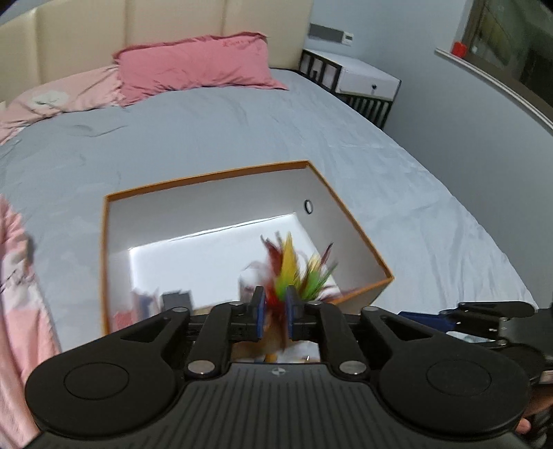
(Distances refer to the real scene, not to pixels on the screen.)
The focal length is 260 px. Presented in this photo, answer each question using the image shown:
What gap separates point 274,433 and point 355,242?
0.903ft

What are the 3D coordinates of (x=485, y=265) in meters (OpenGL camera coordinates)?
(0.481, -0.079, -0.452)

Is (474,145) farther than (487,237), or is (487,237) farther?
(474,145)

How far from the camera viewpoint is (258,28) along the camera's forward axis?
0.986 metres

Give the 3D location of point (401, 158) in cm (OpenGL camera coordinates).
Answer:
(38.3, 22.8, -71.5)

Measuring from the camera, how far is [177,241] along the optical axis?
0.381 m

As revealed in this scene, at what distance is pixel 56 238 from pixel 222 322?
1.503 feet

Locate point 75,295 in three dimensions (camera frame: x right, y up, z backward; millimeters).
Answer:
(-302, -95, -288)

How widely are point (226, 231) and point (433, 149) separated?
1.422 metres

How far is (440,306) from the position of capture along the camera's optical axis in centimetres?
36.5

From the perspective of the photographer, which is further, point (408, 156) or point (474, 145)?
point (474, 145)

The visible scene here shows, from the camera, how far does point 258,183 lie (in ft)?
1.178

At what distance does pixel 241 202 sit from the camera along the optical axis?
373 mm

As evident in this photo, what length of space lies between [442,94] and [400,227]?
3.982 feet

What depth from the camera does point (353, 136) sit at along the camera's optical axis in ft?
2.450

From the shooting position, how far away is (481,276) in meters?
0.425

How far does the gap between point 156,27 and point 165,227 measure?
107.8 cm

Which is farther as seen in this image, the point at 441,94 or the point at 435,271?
the point at 441,94

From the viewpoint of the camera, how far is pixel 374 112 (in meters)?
1.306

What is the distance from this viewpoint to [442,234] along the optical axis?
0.499m

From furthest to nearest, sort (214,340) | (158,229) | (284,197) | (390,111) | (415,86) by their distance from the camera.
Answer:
(390,111) > (415,86) > (284,197) > (158,229) > (214,340)

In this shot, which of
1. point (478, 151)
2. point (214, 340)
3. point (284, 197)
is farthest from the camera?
point (478, 151)

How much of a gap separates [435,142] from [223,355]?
5.309ft
